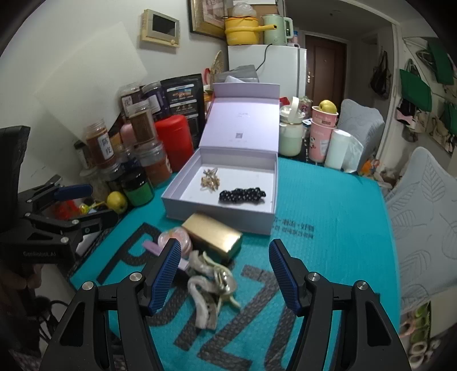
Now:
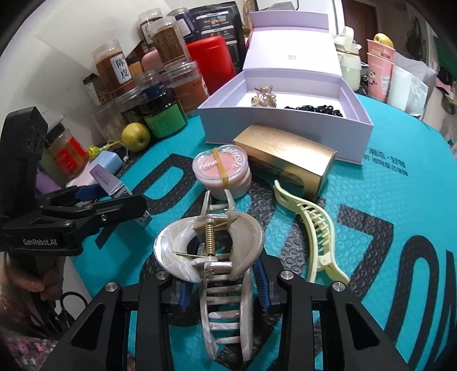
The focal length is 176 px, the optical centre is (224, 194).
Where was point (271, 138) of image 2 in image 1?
[203, 224]
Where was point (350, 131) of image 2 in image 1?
[257, 217]
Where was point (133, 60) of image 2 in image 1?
[114, 131]
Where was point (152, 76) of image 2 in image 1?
[129, 152]
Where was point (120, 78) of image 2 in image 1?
[105, 154]
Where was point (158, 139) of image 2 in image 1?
[134, 207]
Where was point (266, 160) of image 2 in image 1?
[199, 239]
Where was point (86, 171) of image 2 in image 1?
hidden
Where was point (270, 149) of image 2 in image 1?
[202, 234]
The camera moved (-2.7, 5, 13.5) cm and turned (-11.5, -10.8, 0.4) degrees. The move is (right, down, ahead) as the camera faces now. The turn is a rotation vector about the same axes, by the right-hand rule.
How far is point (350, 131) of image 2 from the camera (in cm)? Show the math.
In image 1: (257, 217)
Lens distortion: too large to triangulate
Depth ≈ 15.0 cm
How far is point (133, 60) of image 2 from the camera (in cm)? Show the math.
In image 1: (114, 131)
Lens distortion: too large to triangulate
Depth ≈ 26.6 cm
